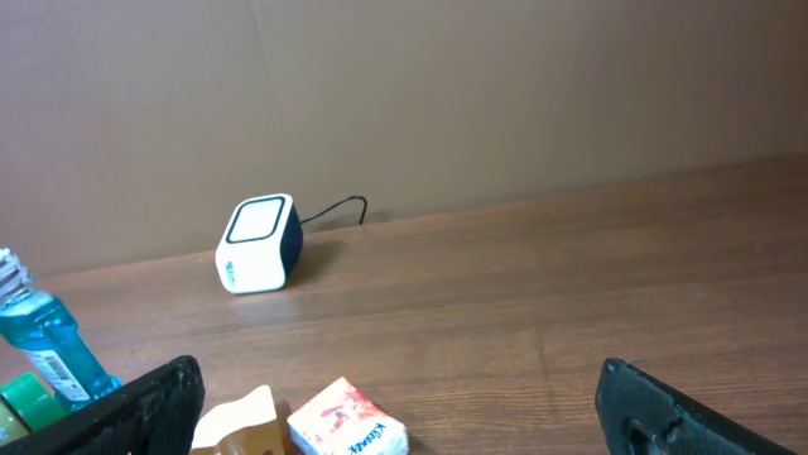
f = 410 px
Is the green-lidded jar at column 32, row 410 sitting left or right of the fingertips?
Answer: Left
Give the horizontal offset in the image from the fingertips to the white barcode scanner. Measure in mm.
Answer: 175 millimetres left
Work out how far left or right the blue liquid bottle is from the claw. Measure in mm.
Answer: 274 millimetres left
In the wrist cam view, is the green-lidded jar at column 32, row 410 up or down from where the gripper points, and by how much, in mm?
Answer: 198 millimetres down
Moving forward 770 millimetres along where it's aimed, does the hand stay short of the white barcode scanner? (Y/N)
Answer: N
